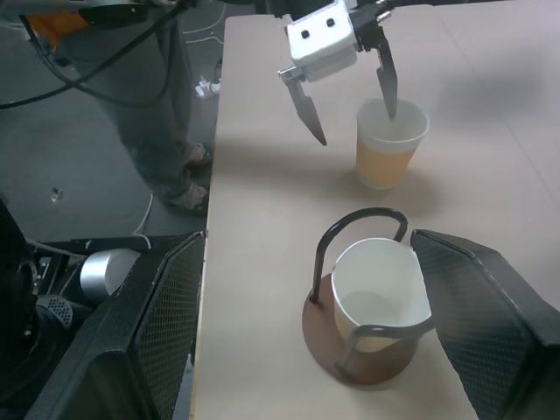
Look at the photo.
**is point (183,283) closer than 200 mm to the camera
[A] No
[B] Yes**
B

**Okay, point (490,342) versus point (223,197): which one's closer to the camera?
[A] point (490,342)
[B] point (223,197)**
A

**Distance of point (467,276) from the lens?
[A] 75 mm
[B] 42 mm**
A

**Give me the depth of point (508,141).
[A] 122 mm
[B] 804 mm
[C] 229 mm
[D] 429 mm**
D

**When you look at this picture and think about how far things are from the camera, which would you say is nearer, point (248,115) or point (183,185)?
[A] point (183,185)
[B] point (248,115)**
B

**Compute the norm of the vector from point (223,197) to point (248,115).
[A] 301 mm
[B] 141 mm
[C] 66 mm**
B

